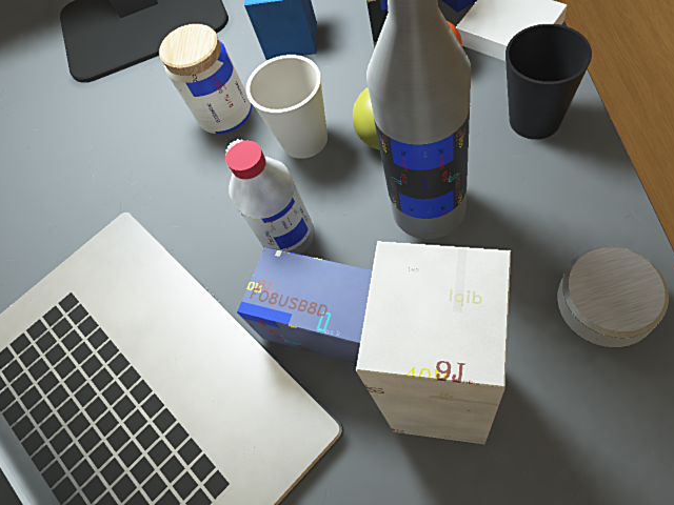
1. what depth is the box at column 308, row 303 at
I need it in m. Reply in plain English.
The distance from the camera to the box at column 308, row 303 is 0.447 metres.
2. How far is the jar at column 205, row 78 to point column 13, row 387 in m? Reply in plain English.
The distance separating the jar at column 205, row 78 and point column 13, row 387 is roughly 0.353 metres.
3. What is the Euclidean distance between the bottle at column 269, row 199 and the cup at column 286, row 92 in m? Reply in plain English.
The segment joining the bottle at column 269, row 199 and the cup at column 286, row 92 has a length of 0.180 metres.
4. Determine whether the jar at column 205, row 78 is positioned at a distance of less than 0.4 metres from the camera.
no
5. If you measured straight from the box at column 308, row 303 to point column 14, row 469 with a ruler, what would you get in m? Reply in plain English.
The vector from the box at column 308, row 303 to point column 14, row 469 has a length of 0.302 metres.
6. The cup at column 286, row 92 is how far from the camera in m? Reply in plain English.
The cup at column 286, row 92 is at a depth of 0.595 metres.
